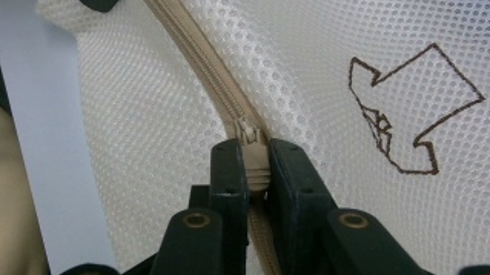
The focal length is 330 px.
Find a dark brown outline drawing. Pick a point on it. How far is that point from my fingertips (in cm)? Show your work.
Where the fingertips would meet: at (251, 171), depth ≈ 11.2 cm
Dark brown outline drawing: at (383, 131), depth ≈ 16.2 cm
Ahead = object depth − fingertip depth = 16.2 − 11.2 = 5.0 cm
Right of the fingertips ≈ 6.8 cm
Down from the fingertips ≈ -1.6 cm
Straight-line distance = √(ahead² + right² + down²) = √(5.0² + 6.8² + (-1.6)²) = 8.6 cm
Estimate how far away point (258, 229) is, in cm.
9.5
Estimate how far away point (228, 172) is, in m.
0.082
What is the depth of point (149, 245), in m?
0.118
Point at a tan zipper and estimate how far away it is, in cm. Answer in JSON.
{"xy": [243, 120], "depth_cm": 9.9}
